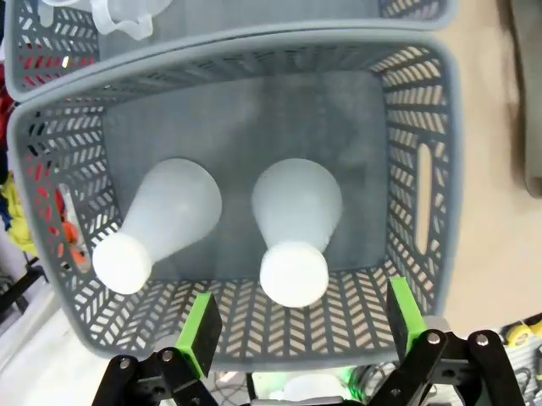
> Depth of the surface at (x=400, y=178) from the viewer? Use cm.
25.6cm
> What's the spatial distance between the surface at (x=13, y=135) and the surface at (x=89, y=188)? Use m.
0.103m
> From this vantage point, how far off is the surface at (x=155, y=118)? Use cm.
27.6cm
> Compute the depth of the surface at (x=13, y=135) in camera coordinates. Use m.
0.166m
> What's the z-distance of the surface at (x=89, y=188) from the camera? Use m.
0.262m
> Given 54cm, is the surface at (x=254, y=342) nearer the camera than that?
yes
